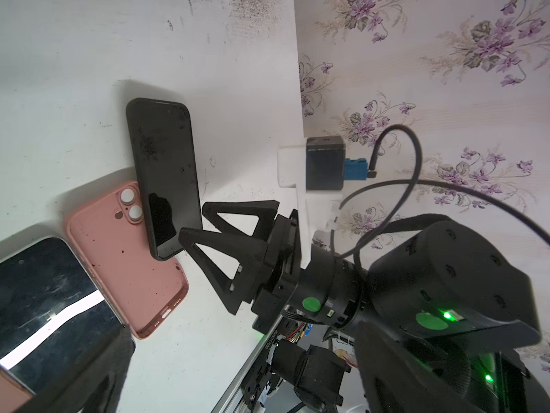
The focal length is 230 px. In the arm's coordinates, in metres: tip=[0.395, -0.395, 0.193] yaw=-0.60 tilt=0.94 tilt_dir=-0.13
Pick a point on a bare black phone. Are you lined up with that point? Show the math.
Bare black phone: pixel (159, 119)
Spot straight below the gripper: (91, 251)
Gap right in the image ≈ 0.065 m
Gap up in the image ≈ 0.118 m
Image right, in the arm's axes = (cos(yaw), sin(yaw)) = (cos(-0.60), sin(-0.60)) = (0.825, -0.565)
Image up, in the arm's axes = (-sin(yaw), cos(yaw)) = (0.565, 0.825)
Move = gap right × image right + gap up × image up = 0.065 × (0.825, -0.565) + 0.118 × (0.565, 0.825) = (0.120, 0.061) m
Target = tip + move = (0.395, -0.395) + (0.120, 0.061) = (0.515, -0.334) m
Distance to move = √(0.120² + 0.061²) = 0.135 m
Lined up (within 0.02 m)? 0.135 ≥ 0.02, so no
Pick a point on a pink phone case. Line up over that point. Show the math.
Pink phone case: pixel (143, 284)
Spot straight below the gripper: (91, 251)
Gap right in the image ≈ 0.047 m
Gap up in the image ≈ -0.046 m
Image right, in the arm's axes = (cos(yaw), sin(yaw)) = (cos(-0.60), sin(-0.60)) = (0.825, -0.565)
Image up, in the arm's axes = (-sin(yaw), cos(yaw)) = (0.565, 0.825)
Move = gap right × image right + gap up × image up = 0.047 × (0.825, -0.565) + (-0.046) × (0.565, 0.825) = (0.013, -0.065) m
Target = tip + move = (0.395, -0.395) + (0.013, -0.065) = (0.408, -0.460) m
Distance to move = √(0.013² + (-0.065)²) = 0.066 m
Lined up to begin with (within 0.02 m)? 0.066 ≥ 0.02, so no
